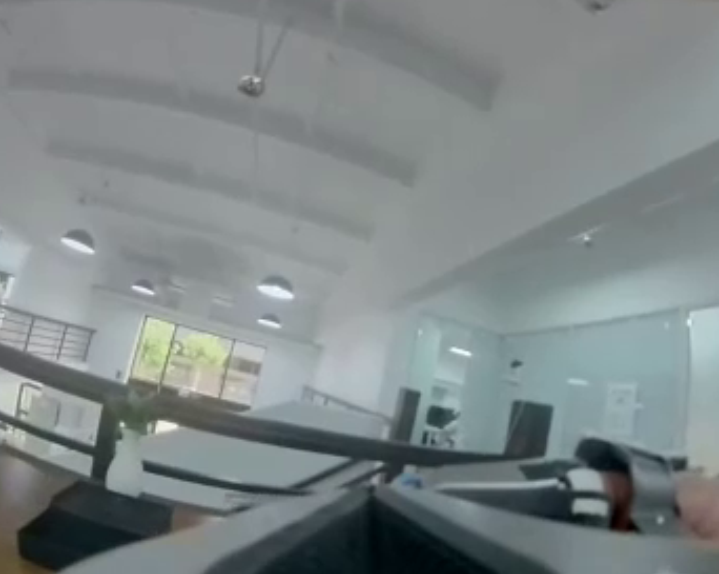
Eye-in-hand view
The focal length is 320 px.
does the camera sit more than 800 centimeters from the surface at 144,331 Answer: no
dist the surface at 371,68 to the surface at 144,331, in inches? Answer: about 241.3 inches
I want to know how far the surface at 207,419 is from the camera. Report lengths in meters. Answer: about 0.895 meters
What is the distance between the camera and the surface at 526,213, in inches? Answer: about 69.0 inches
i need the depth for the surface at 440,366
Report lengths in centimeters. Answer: about 430.3 centimeters
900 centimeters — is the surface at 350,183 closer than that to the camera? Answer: yes
